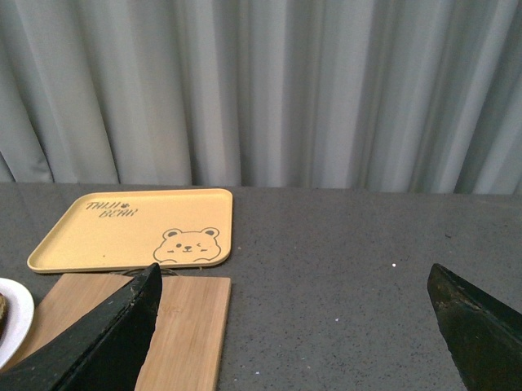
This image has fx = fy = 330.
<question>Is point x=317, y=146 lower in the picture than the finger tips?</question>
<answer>no</answer>
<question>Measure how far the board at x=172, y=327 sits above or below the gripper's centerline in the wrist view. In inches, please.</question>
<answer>9.5 inches down</answer>
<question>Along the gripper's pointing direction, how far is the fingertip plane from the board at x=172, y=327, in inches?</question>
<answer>around 6.7 inches</answer>
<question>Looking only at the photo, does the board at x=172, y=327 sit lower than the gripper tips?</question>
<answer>yes</answer>
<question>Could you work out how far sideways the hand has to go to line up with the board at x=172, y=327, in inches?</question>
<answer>4.3 inches left</answer>
